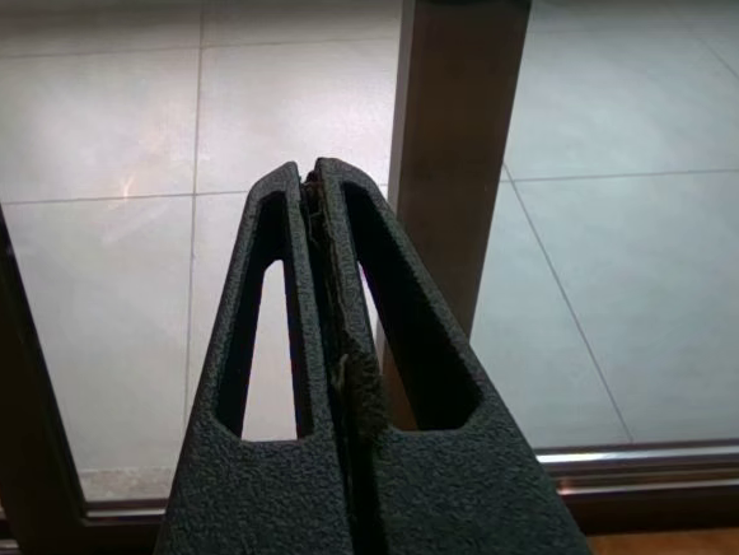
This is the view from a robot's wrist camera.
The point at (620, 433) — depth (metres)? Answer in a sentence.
The distance between the lens and the point at (620, 433) is 0.917 m.
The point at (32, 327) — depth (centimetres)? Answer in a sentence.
The estimated depth of the point at (32, 327) from the camera is 71.3 cm.
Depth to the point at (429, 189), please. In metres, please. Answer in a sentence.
In this image, the depth of the point at (429, 189) is roughly 0.657 m.
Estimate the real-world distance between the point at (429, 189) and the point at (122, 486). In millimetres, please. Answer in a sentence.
In the real scene, the point at (429, 189) and the point at (122, 486) are separated by 565 mm, point to point.
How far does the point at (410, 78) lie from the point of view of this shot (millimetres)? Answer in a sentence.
The distance from the camera to the point at (410, 78) is 582 mm.
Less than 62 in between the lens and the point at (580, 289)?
Yes
